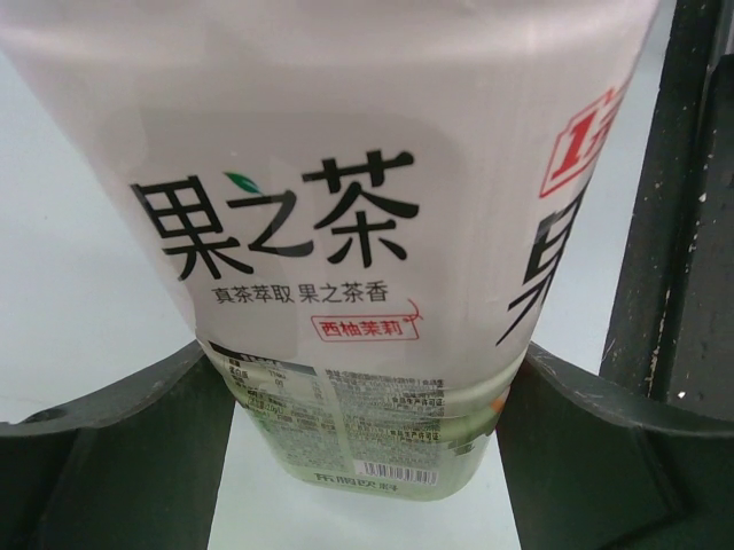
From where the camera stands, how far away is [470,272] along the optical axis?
0.065 meters

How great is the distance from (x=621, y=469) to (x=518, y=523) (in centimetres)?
5.9

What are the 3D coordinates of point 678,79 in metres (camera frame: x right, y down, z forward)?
(0.202, -0.131, 0.292)

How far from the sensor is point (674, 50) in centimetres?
29.6

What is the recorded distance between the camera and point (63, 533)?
6.5 centimetres

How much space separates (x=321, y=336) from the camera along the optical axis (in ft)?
0.262

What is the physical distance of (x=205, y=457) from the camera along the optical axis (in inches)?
4.48

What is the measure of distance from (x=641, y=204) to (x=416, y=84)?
280 mm

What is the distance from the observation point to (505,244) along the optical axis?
6.2cm

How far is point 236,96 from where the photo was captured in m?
0.050

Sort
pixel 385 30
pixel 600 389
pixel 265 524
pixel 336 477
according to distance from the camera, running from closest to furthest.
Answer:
pixel 385 30 → pixel 600 389 → pixel 336 477 → pixel 265 524

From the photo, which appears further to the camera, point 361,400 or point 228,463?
point 228,463

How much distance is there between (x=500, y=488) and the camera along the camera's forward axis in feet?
0.832

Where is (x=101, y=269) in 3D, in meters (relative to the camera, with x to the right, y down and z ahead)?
(-0.224, -0.007, 0.369)

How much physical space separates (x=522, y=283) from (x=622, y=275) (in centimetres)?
23.4

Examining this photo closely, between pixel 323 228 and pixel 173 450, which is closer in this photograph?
pixel 323 228
